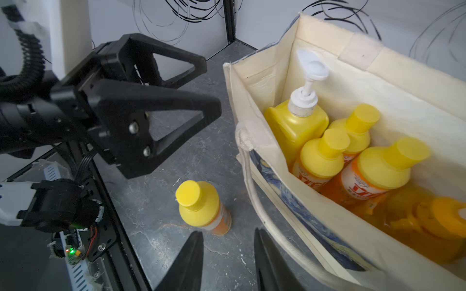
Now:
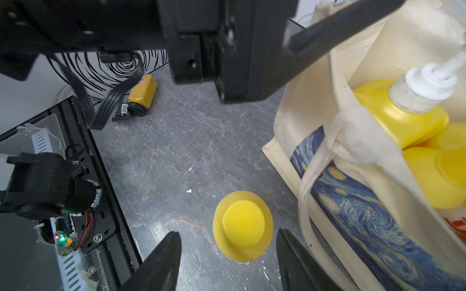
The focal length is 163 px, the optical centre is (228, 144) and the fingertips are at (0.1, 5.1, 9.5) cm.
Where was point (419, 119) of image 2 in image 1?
[307, 121]
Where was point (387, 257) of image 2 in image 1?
[314, 221]
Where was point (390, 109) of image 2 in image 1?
[290, 116]
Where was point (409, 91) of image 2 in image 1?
[293, 104]
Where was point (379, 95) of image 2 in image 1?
[283, 108]
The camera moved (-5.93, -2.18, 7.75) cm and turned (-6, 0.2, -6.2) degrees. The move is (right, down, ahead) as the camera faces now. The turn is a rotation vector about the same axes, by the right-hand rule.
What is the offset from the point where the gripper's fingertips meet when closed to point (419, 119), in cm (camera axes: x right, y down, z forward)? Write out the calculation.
In image 1: (307, 121)
Lens distortion: small
Without the rotation = (307, 121) rotated by (6, -0.2, 6.2) degrees = (311, 112)
Parallax in x = 311 - 419 = -108 px
Pixels from centre = 311 - 228 = 83 px
Depth = (focal length × move right - pixels from centre × move ahead) / parallax = (163 × (-5.93) - 83 × 7.75) / (-108) = (-966.59 - 643.25) / (-108) = -1609.84 / (-108) = 14.9 cm
Right of the camera ≈ 17.6 cm
Down from the camera ≈ -2.1 cm
Offset = (right, down, depth) - fingertips = (17.6, -2.1, 14.9) - (0.1, 5.1, 9.5) = (17.5, -7.2, 5.4) cm
If I closed now, would that point be between the fingertips? no
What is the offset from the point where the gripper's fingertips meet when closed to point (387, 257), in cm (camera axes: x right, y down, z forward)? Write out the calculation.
In image 1: (314, 221)
Lens distortion: small
Without the rotation = (314, 221) rotated by (6, -0.2, 6.2) degrees = (302, 209)
Parallax in x = 302 - 387 = -85 px
Pixels from centre = 302 - 228 = 74 px
Depth = (focal length × move right - pixels from centre × move ahead) / parallax = (163 × (-5.93) - 74 × 7.75) / (-85) = (-966.59 - 573.5) / (-85) = -1540.09 / (-85) = 18.1 cm
Right of the camera ≈ 17.8 cm
Down from the camera ≈ 11.7 cm
Offset = (right, down, depth) - fingertips = (17.8, 11.7, 18.1) - (0.1, 5.1, 9.5) = (17.7, 6.6, 8.6) cm
If I closed now, would that point be between the fingertips? no
